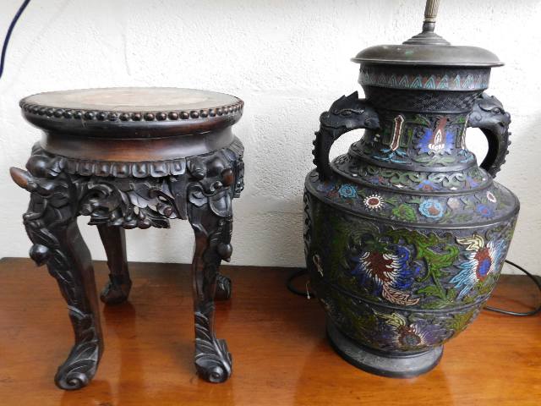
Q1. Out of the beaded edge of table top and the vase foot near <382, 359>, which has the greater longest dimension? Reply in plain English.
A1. bigger is the beaded edge of table top

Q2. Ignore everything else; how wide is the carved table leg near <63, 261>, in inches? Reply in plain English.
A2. Maybe 2.8 inches.

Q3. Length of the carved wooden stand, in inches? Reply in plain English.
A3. Roughly 15.8 inches.

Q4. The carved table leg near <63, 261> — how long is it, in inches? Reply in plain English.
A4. Roughly 12.8 inches at its longest.

